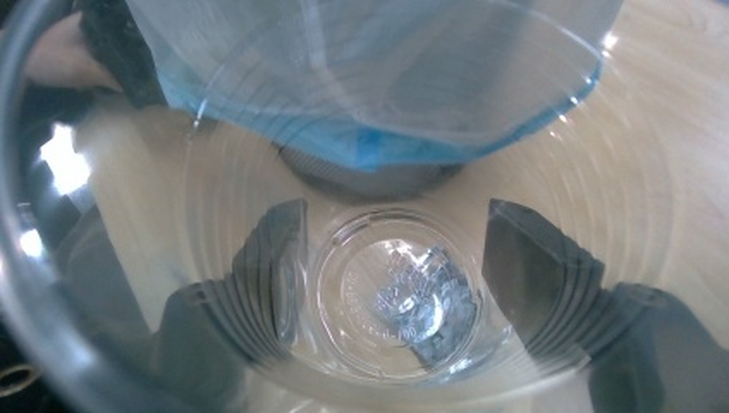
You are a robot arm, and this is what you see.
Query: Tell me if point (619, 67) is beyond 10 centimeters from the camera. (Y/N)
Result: Y
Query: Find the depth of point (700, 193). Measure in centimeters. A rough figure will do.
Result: Approximately 28 centimeters
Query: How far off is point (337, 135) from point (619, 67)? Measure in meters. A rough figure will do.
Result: Approximately 0.31 meters
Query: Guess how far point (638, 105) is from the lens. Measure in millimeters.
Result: Approximately 325 millimeters
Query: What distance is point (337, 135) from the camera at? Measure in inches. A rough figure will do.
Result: Approximately 8 inches
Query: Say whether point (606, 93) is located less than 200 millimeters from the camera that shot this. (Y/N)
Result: N
